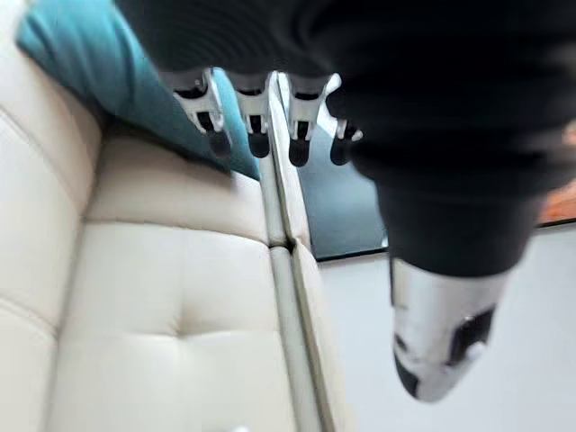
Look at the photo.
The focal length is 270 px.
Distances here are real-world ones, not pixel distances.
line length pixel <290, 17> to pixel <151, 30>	5.8 centimetres
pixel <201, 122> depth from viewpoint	16.5 centimetres
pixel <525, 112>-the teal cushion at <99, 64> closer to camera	pixel <525, 112>
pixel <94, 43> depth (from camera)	44.8 centimetres
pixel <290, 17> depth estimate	4.3 centimetres
